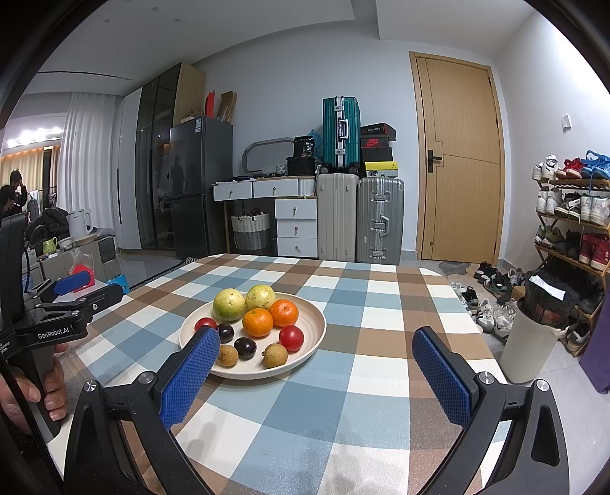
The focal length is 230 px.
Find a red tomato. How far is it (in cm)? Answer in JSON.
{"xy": [291, 337], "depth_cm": 29.2}
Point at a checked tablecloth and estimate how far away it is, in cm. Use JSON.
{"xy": [365, 304], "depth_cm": 43.7}
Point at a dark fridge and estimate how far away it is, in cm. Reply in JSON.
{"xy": [198, 182], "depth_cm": 245.9}
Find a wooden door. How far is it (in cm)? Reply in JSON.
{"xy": [461, 163], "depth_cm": 220.4}
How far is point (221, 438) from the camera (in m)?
0.16
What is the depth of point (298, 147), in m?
2.05
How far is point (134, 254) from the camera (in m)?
3.02
